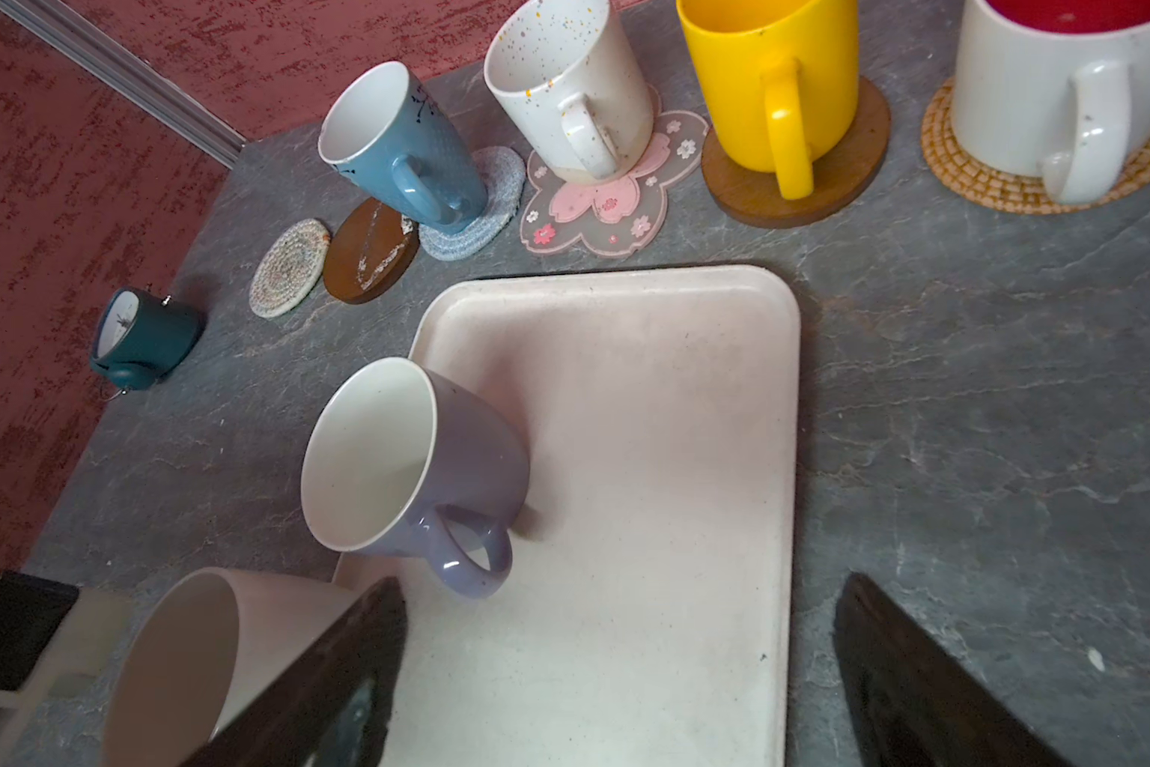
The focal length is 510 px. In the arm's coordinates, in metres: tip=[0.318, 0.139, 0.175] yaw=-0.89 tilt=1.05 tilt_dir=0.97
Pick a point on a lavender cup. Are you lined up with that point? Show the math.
Lavender cup: pixel (447, 476)
Where the gripper would land if lowered vertically: (775, 629)
Offset right in the picture ≈ -0.125 m
Offset up in the picture ≈ 0.057 m
Picture right, in the arm's axes = (cos(yaw), sin(yaw)) = (cos(-0.89), sin(-0.89)) = (0.629, -0.777)
Picture up, in the arm's axes = (-sin(yaw), cos(yaw)) = (0.777, 0.629)
Move = offset right × picture right + offset up × picture up = -0.125 × (0.629, -0.777) + 0.057 × (0.777, 0.629) = (-0.034, 0.133) m
Goal = tip + move = (0.318, 0.139) + (-0.034, 0.133) = (0.284, 0.272) m
Distance to move = √((-0.034)² + 0.133²) = 0.137 m
Lined up (within 0.02 m)? 0.137 ≥ 0.02, so no
